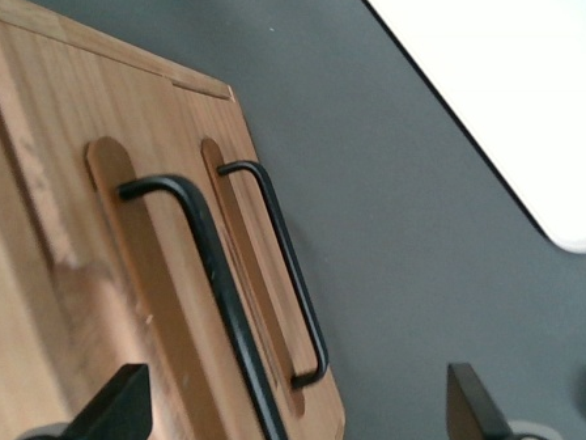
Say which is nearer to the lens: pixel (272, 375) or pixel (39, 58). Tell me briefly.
Pixel (39, 58) is closer to the camera.
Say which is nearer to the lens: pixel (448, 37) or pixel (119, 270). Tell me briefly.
Pixel (119, 270) is closer to the camera.
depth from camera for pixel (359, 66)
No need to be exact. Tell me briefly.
Roughly 46 centimeters from the viewpoint.
